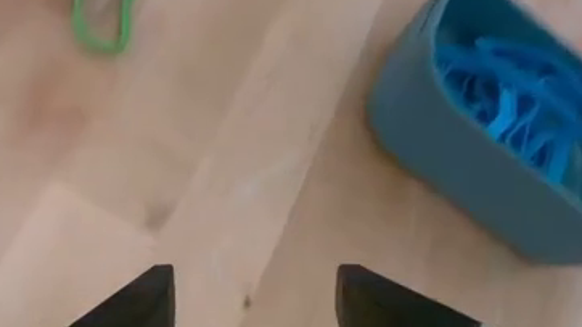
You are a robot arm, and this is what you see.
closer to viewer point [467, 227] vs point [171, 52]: Point [171, 52].
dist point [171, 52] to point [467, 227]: 0.168 m.
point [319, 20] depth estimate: 0.274 m.
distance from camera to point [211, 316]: 0.202 m.
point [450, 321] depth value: 0.082 m.
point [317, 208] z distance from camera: 0.240 m.
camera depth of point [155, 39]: 0.230 m.
